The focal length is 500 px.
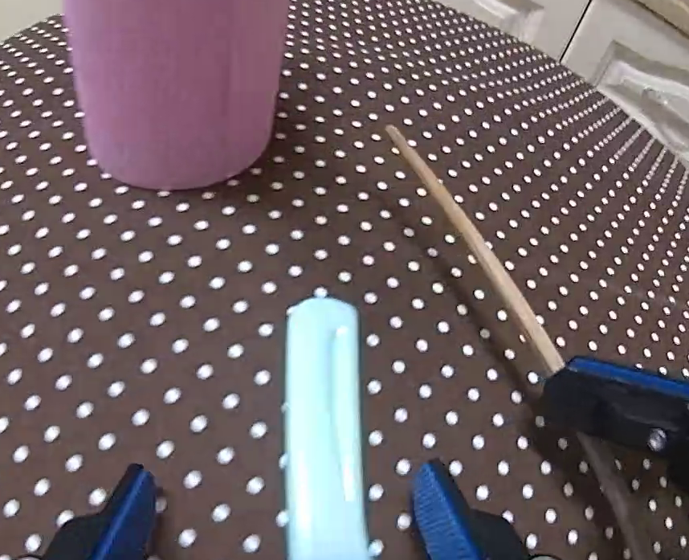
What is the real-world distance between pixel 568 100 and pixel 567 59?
1.251 feet

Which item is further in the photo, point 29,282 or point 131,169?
point 131,169

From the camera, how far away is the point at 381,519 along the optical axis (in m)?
0.129

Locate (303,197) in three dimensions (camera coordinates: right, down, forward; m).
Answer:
(-0.016, -0.033, 0.194)

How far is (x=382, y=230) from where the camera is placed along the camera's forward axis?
0.193m

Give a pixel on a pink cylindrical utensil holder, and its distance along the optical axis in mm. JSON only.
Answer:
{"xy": [174, 42], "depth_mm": 130}

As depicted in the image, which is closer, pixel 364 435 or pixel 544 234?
pixel 364 435

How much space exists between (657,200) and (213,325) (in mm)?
278

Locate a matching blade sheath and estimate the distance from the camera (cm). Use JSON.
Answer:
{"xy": [330, 451], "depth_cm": 13.2}

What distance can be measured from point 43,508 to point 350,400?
9.6cm

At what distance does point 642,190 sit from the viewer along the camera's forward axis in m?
0.266

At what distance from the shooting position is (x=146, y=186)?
0.590 feet

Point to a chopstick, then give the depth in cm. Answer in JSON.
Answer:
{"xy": [503, 281], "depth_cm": 16.1}

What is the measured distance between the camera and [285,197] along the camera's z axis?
0.629 feet

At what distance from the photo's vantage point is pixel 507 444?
0.498ft

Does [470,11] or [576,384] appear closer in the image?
[576,384]

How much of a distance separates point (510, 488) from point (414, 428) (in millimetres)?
38

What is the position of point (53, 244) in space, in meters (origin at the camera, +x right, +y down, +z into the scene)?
(-0.104, -0.016, 0.157)

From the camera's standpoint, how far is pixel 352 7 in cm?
32.1

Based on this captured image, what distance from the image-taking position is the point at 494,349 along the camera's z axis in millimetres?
172
